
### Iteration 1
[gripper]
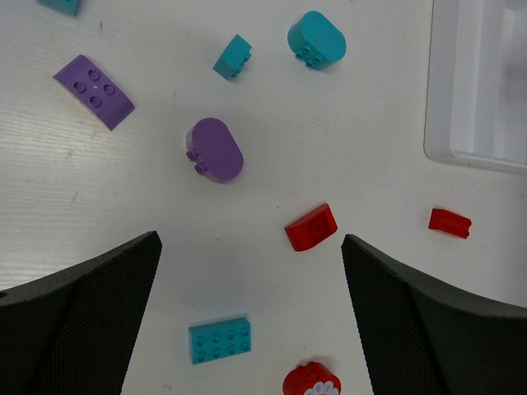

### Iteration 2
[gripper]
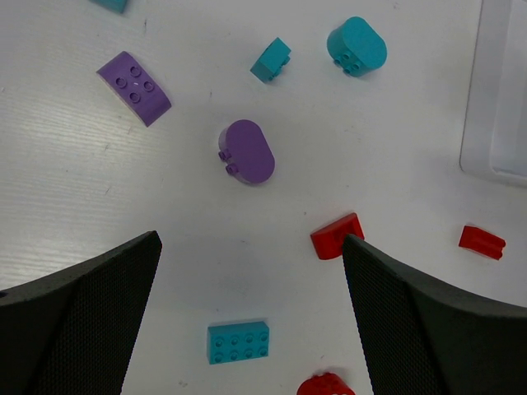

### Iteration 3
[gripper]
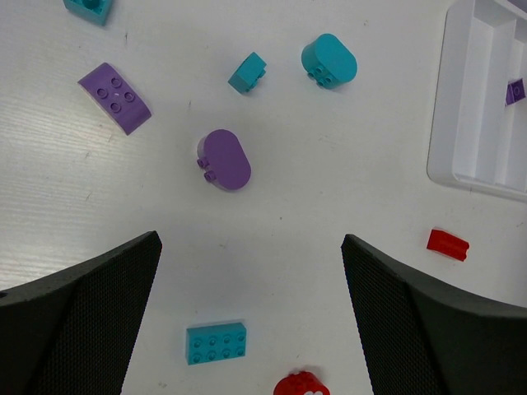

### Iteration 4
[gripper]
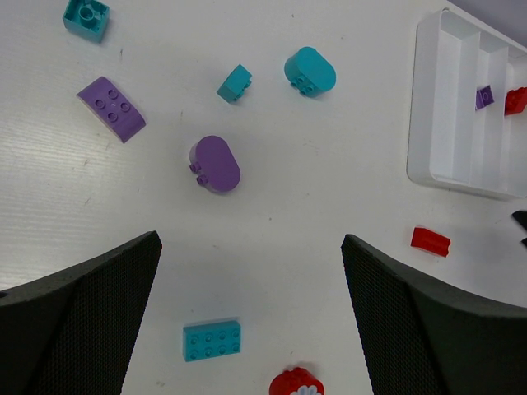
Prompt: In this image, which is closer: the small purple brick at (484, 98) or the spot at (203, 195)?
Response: spot at (203, 195)

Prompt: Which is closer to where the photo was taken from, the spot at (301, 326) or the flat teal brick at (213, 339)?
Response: flat teal brick at (213, 339)

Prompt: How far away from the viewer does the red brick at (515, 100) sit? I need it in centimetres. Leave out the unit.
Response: 58.1

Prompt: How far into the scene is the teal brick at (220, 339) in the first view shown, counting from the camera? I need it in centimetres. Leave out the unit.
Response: 32.6

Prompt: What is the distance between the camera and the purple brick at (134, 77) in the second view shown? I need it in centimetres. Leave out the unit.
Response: 27.6

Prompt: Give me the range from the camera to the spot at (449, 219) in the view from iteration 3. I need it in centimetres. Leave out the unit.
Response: 49.6

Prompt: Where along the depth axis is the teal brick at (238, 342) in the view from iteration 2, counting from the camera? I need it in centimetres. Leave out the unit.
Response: 32.4

